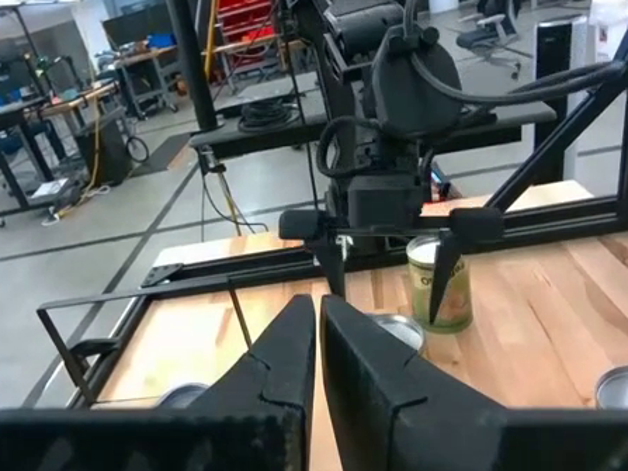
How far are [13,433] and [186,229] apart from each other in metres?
3.098

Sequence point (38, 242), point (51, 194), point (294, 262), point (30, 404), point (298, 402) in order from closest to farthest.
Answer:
point (298, 402)
point (294, 262)
point (30, 404)
point (38, 242)
point (51, 194)

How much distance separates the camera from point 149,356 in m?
0.609

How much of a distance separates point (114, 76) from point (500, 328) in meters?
5.445

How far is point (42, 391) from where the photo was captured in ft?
5.984

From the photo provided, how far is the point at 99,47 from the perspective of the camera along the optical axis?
16.036 ft

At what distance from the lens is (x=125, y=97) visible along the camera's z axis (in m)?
5.271

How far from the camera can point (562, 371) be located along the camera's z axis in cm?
47.0

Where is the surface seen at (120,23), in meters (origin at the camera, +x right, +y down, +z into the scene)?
(-2.201, -2.405, 4.948)

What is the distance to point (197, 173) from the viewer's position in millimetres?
4003

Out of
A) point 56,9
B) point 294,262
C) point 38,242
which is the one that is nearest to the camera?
point 294,262

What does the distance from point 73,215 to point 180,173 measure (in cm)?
99.8

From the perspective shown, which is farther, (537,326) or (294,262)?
(294,262)

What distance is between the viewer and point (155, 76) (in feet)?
17.893

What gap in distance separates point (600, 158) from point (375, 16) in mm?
2732

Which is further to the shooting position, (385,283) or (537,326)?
(385,283)

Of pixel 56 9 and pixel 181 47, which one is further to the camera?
pixel 56 9

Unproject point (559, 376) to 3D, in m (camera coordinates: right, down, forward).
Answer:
(0.239, 0.138, 0.465)

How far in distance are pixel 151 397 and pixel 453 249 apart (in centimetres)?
39.5

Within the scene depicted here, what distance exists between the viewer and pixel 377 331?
86 mm

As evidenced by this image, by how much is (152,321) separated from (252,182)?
9.361ft

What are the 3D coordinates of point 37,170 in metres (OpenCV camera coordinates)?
(-2.661, -0.621, 4.133)

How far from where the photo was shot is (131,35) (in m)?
5.054
